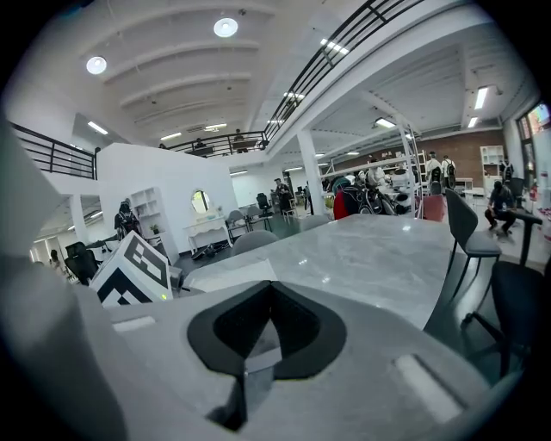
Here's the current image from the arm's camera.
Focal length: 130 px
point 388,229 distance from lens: 50.5 centimeters
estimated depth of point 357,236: 54.3 centimeters
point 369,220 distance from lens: 68.9 centimeters
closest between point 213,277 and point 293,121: Point 213,277
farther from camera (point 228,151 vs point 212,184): Point 228,151
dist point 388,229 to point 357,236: 16.8 centimeters
